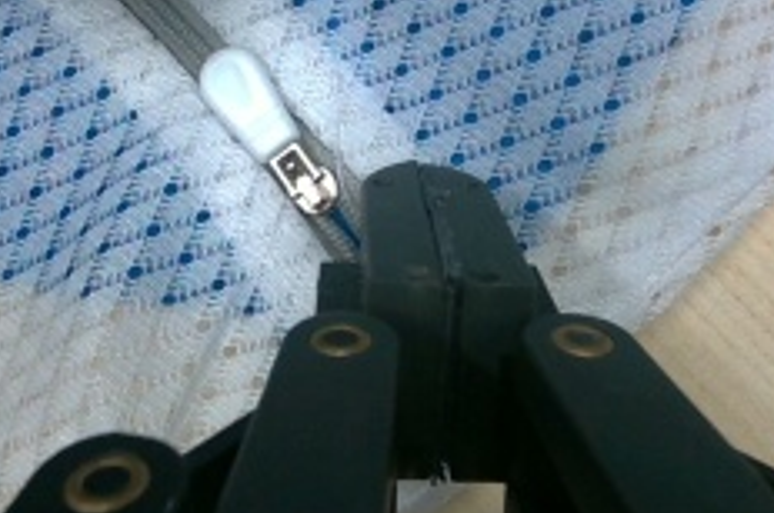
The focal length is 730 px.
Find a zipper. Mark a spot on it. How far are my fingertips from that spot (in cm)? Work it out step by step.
Where the fingertips would meet: pixel (413, 225), depth ~ 11.2 cm
Zipper: pixel (318, 184), depth ~ 11.5 cm
Forward = object depth - fingertip depth = 11.5 - 11.2 = 0.3 cm
Right of the fingertips ~ -1.5 cm
Down from the fingertips ~ -0.6 cm
Total distance = sqrt(forward**2 + right**2 + down**2) = sqrt(0.3**2 + (-1.5)**2 + (-0.6)**2) = 1.6 cm
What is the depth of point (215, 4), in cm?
12.4
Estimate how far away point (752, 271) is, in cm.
11.0
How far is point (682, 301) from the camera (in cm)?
11.1
